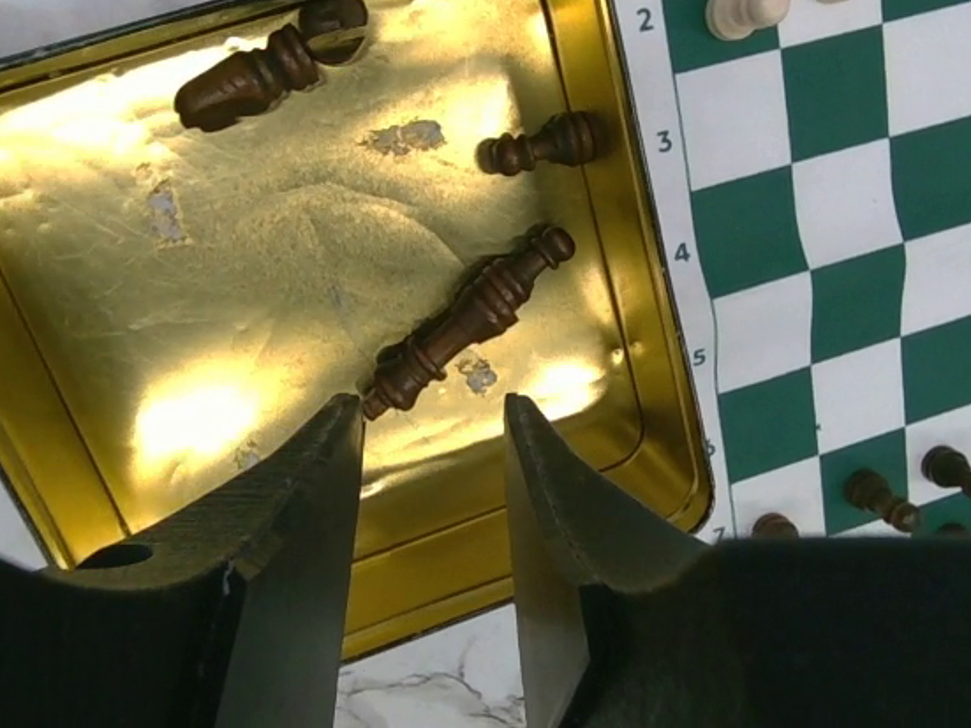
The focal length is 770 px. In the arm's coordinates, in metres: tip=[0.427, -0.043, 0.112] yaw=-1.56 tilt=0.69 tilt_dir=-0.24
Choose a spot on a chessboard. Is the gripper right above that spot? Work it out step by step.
Chessboard: at (926, 154)
Going straight down, the gripper lands at: (382, 316)
Gap right in the image ≈ 0.188 m
Gap up in the image ≈ 0.049 m
Image right, in the arm's axes = (cos(yaw), sin(yaw)) = (cos(-1.56), sin(-1.56)) = (0.011, -1.000)
Image up, in the arm's axes = (-sin(yaw), cos(yaw)) = (1.000, 0.011)
Move = gap right · image right + gap up · image up = 0.188 · (0.011, -1.000) + 0.049 · (1.000, 0.011) = (0.051, -0.187) m
Goal = tip + move = (0.427, -0.043) + (0.051, -0.187) = (0.478, -0.230) m
Length of the move = √(0.051² + (-0.187)²) = 0.194 m
Lined up (within 0.02 m)? 0.194 ≥ 0.02, so no
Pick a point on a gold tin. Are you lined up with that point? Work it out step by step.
Gold tin: at (163, 277)
Going straight down, the gripper lands at: (382, 316)
Gap right in the image ≈ -0.063 m
Gap up in the image ≈ 0.014 m
Image right, in the arm's axes = (cos(yaw), sin(yaw)) = (cos(-1.56), sin(-1.56)) = (0.011, -1.000)
Image up, in the arm's axes = (-sin(yaw), cos(yaw)) = (1.000, 0.011)
Move = gap right · image right + gap up · image up = -0.063 · (0.011, -1.000) + 0.014 · (1.000, 0.011) = (0.013, 0.063) m
Goal = tip + move = (0.427, -0.043) + (0.013, 0.063) = (0.440, 0.020) m
Length of the move = √(0.013² + 0.063²) = 0.064 m
Lined up (within 0.02 m)? 0.064 ≥ 0.02, so no
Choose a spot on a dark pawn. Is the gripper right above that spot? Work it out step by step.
Dark pawn: at (947, 471)
Going straight down, the gripper lands at: (382, 316)
Gap right in the image ≈ 0.212 m
Gap up in the image ≈ -0.069 m
Image right, in the arm's axes = (cos(yaw), sin(yaw)) = (cos(-1.56), sin(-1.56)) = (0.011, -1.000)
Image up, in the arm's axes = (-sin(yaw), cos(yaw)) = (1.000, 0.011)
Move = gap right · image right + gap up · image up = 0.212 · (0.011, -1.000) + (-0.069) · (1.000, 0.011) = (-0.067, -0.213) m
Goal = tip + move = (0.427, -0.043) + (-0.067, -0.213) = (0.360, -0.256) m
Length of the move = √((-0.067)² + (-0.213)²) = 0.223 m
Lined up (within 0.02 m)? 0.223 ≥ 0.02, so no
